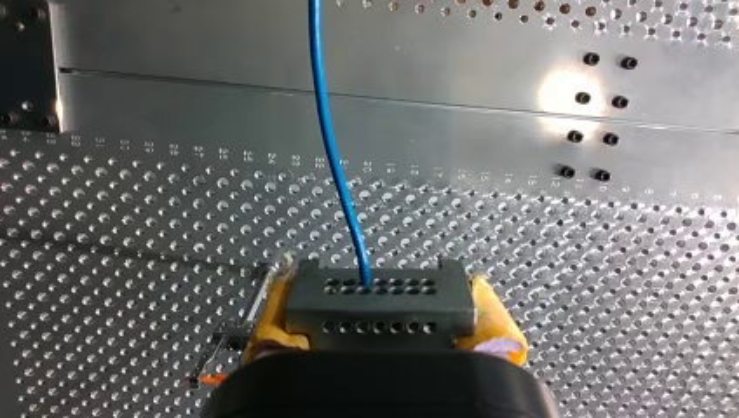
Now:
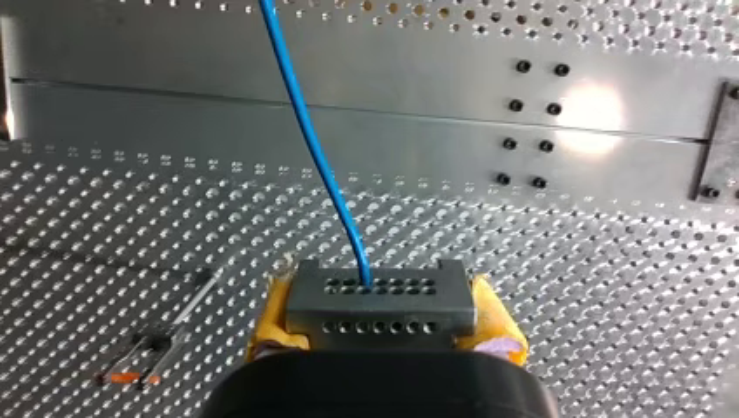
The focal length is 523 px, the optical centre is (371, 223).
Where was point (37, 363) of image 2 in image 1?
[83, 360]
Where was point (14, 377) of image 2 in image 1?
[58, 375]
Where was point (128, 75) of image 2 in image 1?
[185, 66]
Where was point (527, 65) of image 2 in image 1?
[595, 58]
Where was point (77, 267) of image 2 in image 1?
[127, 263]
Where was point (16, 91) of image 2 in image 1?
[64, 81]
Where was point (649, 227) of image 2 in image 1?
[705, 219]
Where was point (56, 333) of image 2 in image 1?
[104, 330]
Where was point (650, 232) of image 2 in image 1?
[706, 224]
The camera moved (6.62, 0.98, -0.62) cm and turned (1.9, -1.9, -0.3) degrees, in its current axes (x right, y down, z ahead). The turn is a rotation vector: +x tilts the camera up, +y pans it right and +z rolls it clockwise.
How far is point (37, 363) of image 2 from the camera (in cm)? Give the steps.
Same point in image 1: (83, 360)
Lens distortion: small
Without the rotation = (83, 360) rotated by (-1.9, 1.9, 0.3) degrees = (102, 375)
Disparity in x = 102 - 37 = 65 px
Pixels from centre = 102 - 371 = -269 px
Depth = (focal length * move right - pixels from centre * move ahead) / disparity = (523 * 6.62 - (-269) * (-0.62)) / 65 = (3462.26 - 166.78) / 65 = 3295.48 / 65 = 50.7 cm
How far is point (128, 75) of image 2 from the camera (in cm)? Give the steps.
Same point in image 1: (185, 66)
Lens distortion: small
Without the rotation = (185, 66) rotated by (-1.9, 1.9, 0.3) degrees = (207, 85)
Disparity in x = 207 - 128 = 79 px
Pixels from centre = 207 - 371 = -164 px
Depth = (focal length * move right - pixels from centre * move ahead) / disparity = (523 * 6.62 - (-164) * (-0.62)) / 79 = (3462.26 - 101.68) / 79 = 3360.58 / 79 = 42.5 cm
